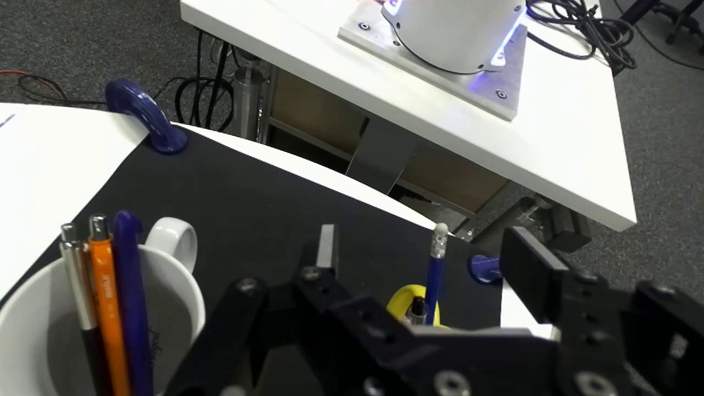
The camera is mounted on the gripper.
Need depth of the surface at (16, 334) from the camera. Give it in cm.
17.5cm

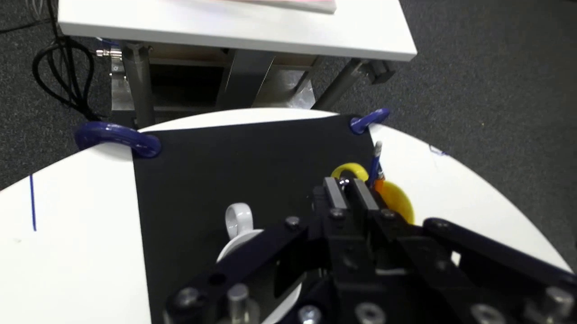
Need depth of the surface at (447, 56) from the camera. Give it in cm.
190.3cm

